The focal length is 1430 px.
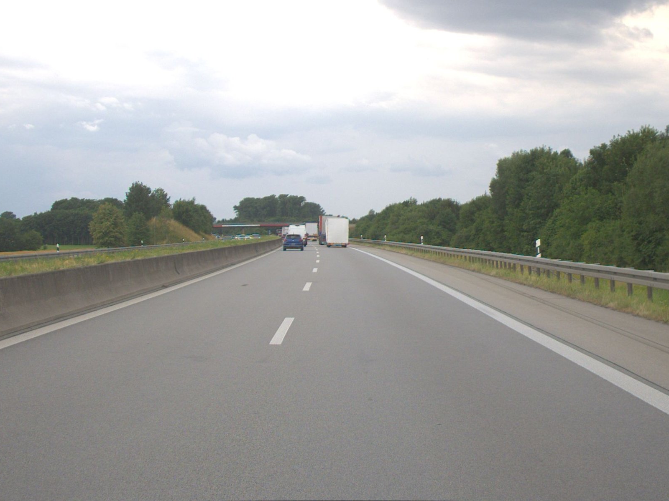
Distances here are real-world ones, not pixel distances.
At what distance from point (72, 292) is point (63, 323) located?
118 inches

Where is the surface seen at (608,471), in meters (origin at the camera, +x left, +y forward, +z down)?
(-1.74, 9.08, 1.40)

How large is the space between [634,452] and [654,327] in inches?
506

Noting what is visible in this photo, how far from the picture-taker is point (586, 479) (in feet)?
28.9

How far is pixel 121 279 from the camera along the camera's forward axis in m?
31.1

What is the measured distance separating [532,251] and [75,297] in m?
26.2

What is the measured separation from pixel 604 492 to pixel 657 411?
13.0ft

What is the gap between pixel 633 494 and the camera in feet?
27.4

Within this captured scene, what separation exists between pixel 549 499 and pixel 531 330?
13875mm

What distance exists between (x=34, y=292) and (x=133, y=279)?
10.0 metres

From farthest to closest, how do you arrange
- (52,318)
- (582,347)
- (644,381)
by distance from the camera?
(52,318) > (582,347) > (644,381)

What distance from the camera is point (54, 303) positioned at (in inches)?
941

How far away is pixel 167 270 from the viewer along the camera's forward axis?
39085 mm

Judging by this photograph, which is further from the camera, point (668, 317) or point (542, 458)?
point (668, 317)

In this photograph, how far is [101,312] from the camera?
25.7 metres

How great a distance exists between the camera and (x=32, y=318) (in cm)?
2202

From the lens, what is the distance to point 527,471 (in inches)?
357

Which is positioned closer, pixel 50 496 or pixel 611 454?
pixel 50 496

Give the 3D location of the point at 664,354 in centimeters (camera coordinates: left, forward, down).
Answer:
(-409, 1777, 128)

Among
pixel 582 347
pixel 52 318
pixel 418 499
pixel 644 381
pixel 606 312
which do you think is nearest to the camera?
pixel 418 499

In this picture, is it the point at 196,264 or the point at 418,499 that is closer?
the point at 418,499

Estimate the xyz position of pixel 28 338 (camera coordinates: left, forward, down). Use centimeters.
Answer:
(417, 1951, 119)

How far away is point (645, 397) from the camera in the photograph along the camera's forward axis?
13.1 metres
